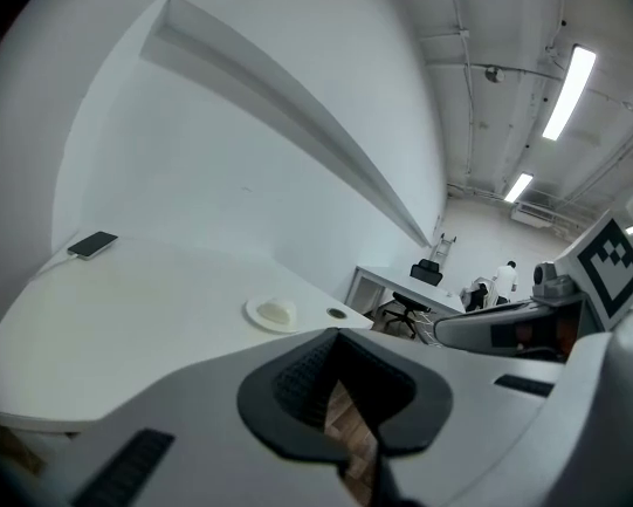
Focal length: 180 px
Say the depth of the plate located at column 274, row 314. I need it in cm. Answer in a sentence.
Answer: The distance between the lens and the plate located at column 274, row 314 is 38 cm.
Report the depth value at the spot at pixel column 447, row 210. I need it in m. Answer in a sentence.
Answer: The spot at pixel column 447, row 210 lies at roughly 3.98 m from the camera.
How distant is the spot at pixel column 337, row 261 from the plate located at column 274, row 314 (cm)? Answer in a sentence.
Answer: The distance from the plate located at column 274, row 314 to the spot at pixel column 337, row 261 is 100 cm.
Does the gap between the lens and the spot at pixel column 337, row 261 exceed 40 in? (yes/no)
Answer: yes
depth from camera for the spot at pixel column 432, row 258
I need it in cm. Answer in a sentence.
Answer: The camera sees the spot at pixel column 432, row 258 at a depth of 413 cm.
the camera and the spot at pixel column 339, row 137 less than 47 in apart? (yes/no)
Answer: yes
